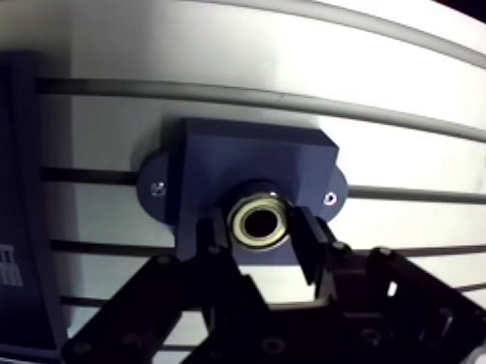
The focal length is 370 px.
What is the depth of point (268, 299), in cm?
25.4
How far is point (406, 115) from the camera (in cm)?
19.7
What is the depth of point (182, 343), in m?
0.27
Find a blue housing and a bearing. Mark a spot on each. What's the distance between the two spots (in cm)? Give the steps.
Blue housing: at (256, 159), depth ≈ 17.3 cm
Bearing: at (263, 221), depth ≈ 17.8 cm
Offset across the image ≈ 3.0 cm
Depth offset = 17.8 - 17.3 = 0.5 cm
Total distance = √(offset across the image² + depth offset²) = √(3.0² + 0.5²) = 3.0 cm
